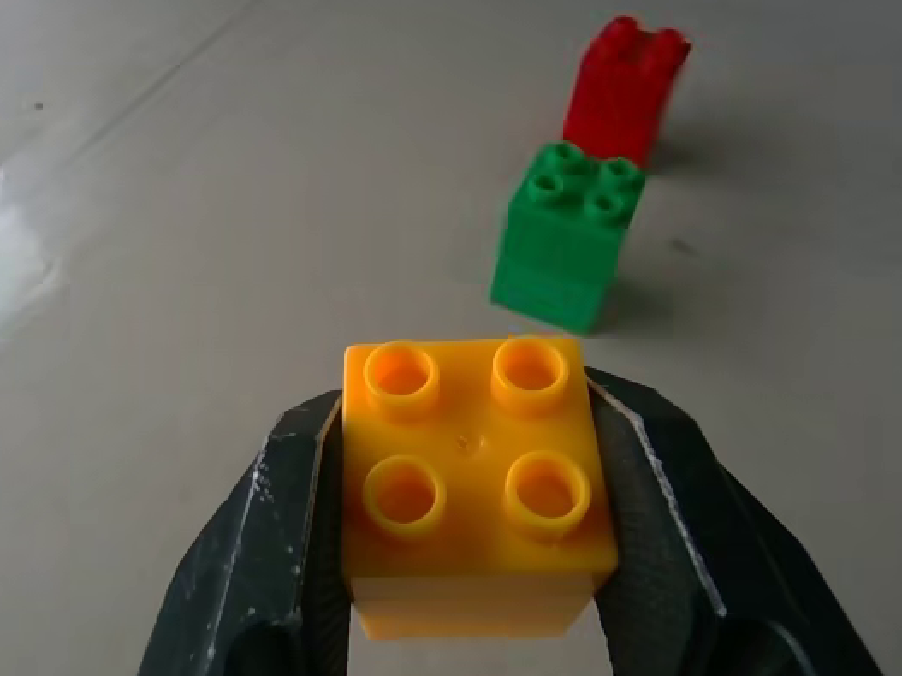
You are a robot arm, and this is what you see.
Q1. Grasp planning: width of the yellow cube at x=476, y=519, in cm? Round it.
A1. 3 cm

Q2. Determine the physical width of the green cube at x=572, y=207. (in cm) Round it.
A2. 3 cm

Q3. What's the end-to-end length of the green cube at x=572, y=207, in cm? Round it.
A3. 5 cm

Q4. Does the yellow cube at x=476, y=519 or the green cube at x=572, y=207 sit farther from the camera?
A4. the green cube

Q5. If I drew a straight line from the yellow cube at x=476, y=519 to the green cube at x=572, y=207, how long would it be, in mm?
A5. 118 mm

